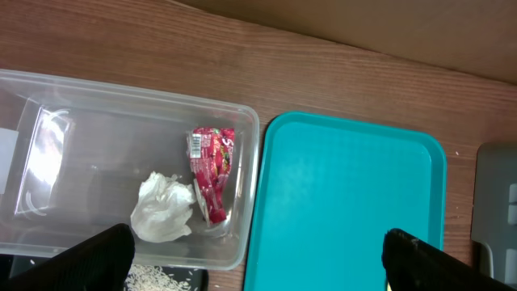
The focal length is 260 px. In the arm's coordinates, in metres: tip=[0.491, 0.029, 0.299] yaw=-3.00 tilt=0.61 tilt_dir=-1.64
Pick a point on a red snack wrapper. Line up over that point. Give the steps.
Red snack wrapper: at (211, 141)
Spot straight below the gripper: (227, 196)
Gap right in the image ~ -0.027 m
Gap up in the image ~ 0.079 m
Image right, in the arm's axes = (cos(yaw), sin(yaw)) = (cos(-3.00), sin(-3.00)) = (-0.990, -0.141)
Image up, in the arm's axes = (-sin(yaw), cos(yaw)) = (0.141, -0.990)
Move = gap right * image right + gap up * image up = -0.027 * (-0.990, -0.141) + 0.079 * (0.141, -0.990) = (0.038, -0.074) m
New position = tip + move = (0.491, 0.029) + (0.038, -0.074) = (0.529, -0.045) m
Length of the move = sqrt(0.038**2 + (-0.074)**2) = 0.083 m
Lined up before the move (within 0.02 m)? 0.083 >= 0.02, so no
